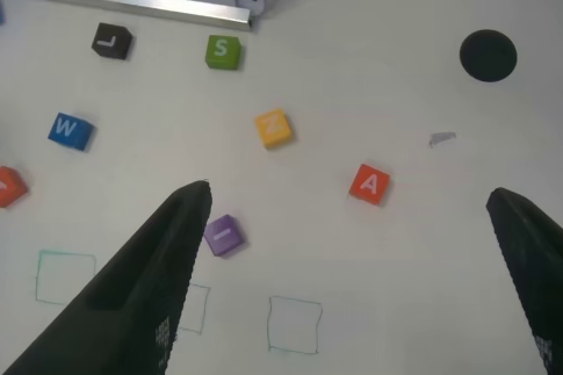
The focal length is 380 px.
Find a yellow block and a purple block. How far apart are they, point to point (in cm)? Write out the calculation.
Yellow block: pixel (272, 125), depth ≈ 36.8 cm
Purple block: pixel (223, 237), depth ≈ 35.3 cm
Offset in the image plane ≈ 11.6 cm
Depth offset = 36.8 - 35.3 = 1.5 cm
Total distance = √(offset in the image plane² + depth offset²) = √(11.6² + 1.5²) = 11.7 cm
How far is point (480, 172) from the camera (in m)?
0.374
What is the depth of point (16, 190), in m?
0.369
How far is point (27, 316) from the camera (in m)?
0.361
